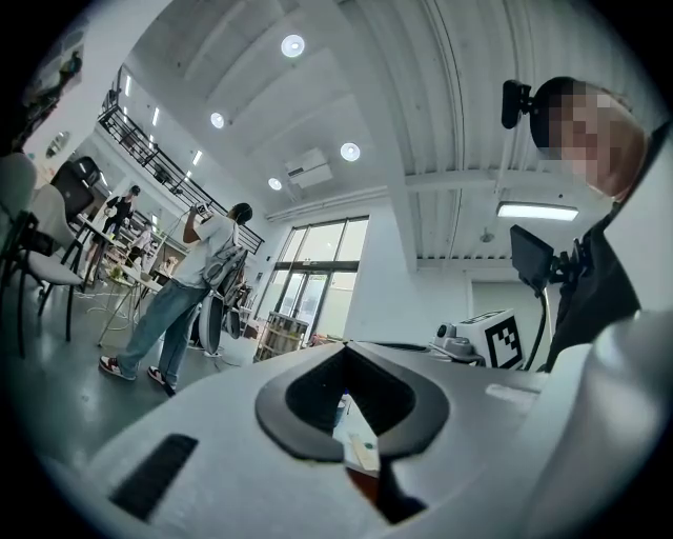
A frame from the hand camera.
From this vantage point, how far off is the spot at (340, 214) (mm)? 5301 mm
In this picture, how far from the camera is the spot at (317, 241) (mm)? 5461 mm
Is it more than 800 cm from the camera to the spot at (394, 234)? No
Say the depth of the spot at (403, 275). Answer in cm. 323 cm
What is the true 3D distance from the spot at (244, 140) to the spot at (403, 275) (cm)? 664 cm
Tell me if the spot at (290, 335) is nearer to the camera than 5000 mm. Yes
